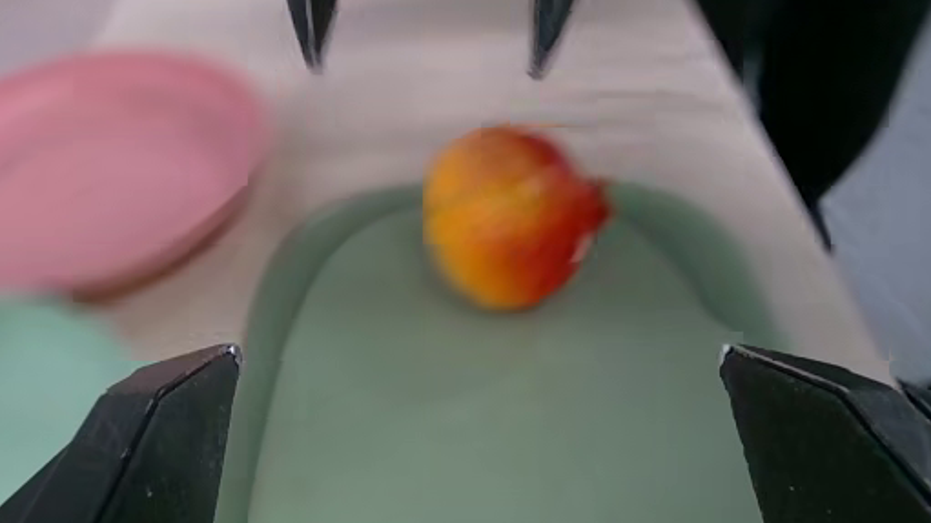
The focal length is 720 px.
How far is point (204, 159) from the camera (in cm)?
36.2
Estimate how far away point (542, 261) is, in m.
0.264
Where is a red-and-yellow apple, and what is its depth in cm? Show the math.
Position in the image: (511, 214)
Endpoints: (438, 155), (569, 276)
Size in pixels = sqrt((569 - 438)**2 + (276 - 155)**2) = 178 px
True size ~ 6.7 cm
Distance = focal length * true size / size in pixels = 720 * 6.7 / 178 = 27.1 cm
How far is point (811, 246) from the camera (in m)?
0.305
